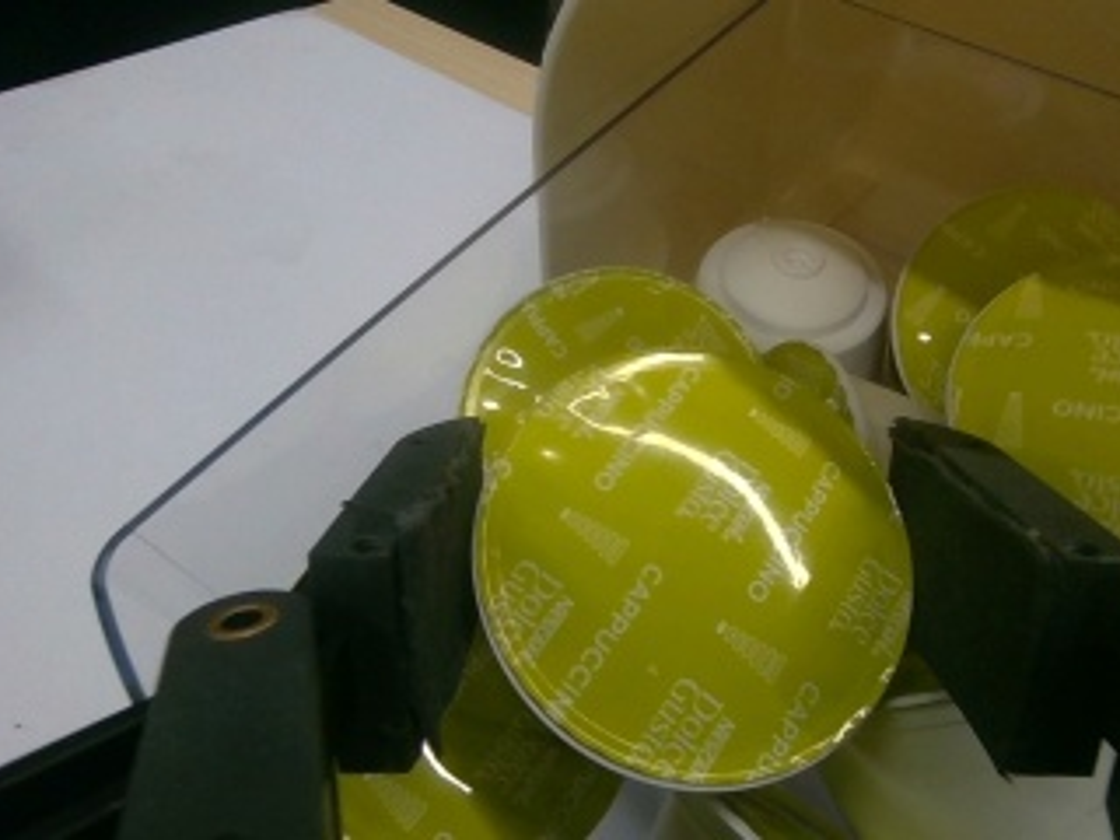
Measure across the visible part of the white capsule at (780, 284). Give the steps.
Physical size ≈ 3.7 cm
Endpoints: (700, 261), (885, 314)
Apparent size = √((885 - 700)² + (314 - 261)²) = 192 px
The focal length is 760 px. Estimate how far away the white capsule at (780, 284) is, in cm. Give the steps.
Distance from the camera = focal length × physical size / apparent size = 760 × 3.7 / 192 = 14.6 cm
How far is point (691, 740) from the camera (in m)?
0.076
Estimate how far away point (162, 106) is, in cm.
43.0
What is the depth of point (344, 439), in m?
0.288
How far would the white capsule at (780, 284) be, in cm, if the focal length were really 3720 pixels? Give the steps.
Distance from the camera = focal length × physical size / apparent size = 3720 × 3.7 / 192 = 71.7 cm
